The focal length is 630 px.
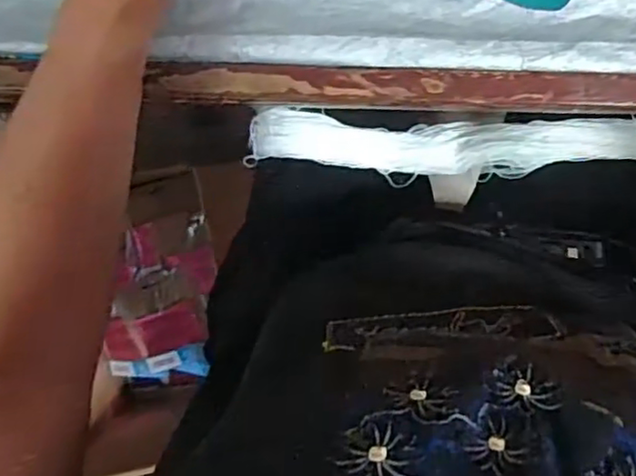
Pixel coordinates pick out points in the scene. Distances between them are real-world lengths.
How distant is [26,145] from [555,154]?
39.7 cm

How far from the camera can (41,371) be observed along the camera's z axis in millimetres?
338

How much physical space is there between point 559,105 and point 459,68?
0.06 metres

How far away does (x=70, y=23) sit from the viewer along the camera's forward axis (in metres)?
0.34

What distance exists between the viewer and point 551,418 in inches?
9.84

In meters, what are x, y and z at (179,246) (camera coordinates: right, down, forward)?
(-0.207, 0.005, 1.036)

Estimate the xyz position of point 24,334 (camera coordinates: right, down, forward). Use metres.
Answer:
(-0.132, 0.041, 0.325)

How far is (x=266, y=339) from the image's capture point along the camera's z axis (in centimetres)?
50.0

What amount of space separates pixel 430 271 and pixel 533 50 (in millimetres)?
148

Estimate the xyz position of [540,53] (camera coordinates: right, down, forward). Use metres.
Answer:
(0.129, -0.106, 0.340)

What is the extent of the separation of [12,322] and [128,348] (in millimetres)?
744

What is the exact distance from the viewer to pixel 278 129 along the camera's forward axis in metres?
0.57

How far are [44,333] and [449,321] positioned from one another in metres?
0.20

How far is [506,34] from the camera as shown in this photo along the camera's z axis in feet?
1.14

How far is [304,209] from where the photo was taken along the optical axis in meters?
0.54

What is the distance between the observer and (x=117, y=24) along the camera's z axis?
32.5cm

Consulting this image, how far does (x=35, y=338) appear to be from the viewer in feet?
1.09
